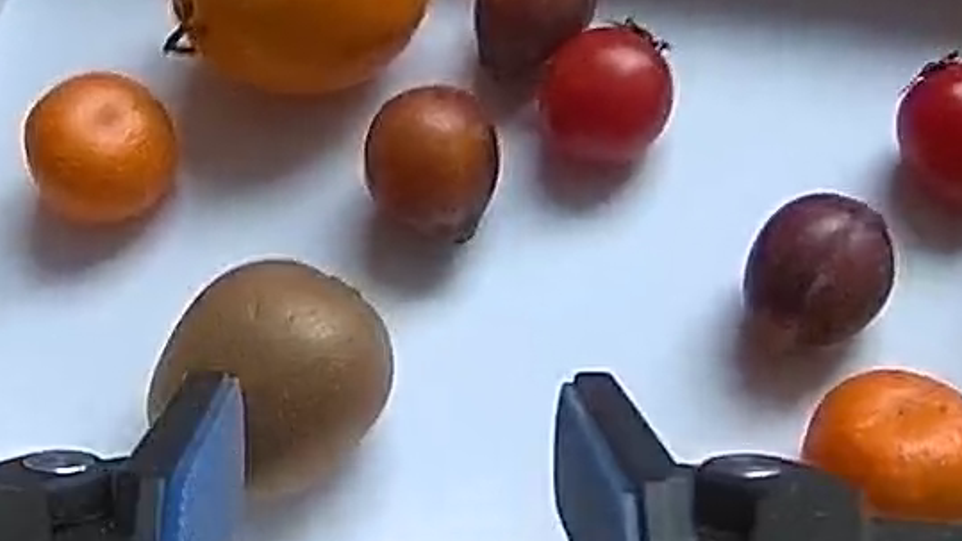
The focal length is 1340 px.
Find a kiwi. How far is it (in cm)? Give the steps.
Location: (284, 366)
Edges: (185, 310), (368, 431)
Span in pixels = √((368 - 185)² + (431 - 310)²) = 219 px
Real span ≈ 4.9 cm
Depth = focal length × real span / span in pixels = 1340 × 4.9 / 219 = 30.0 cm
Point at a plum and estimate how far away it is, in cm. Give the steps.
Location: (818, 268)
Edges: (821, 193), (821, 349)
Span in pixels = 349 - 193 = 156 px
Real span ≈ 3.6 cm
Depth = focal length × real span / span in pixels = 1340 × 3.6 / 156 = 30.9 cm
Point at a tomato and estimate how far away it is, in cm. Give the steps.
Location: (604, 91)
Edges: (534, 103), (673, 103)
Span in pixels = 673 - 534 = 139 px
Real span ≈ 3.5 cm
Depth = focal length × real span / span in pixels = 1340 × 3.5 / 139 = 33.7 cm
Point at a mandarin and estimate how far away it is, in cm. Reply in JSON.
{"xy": [900, 445], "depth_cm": 26.0}
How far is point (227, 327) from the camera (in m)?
0.289
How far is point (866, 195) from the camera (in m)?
0.329
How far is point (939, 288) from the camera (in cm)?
31.0
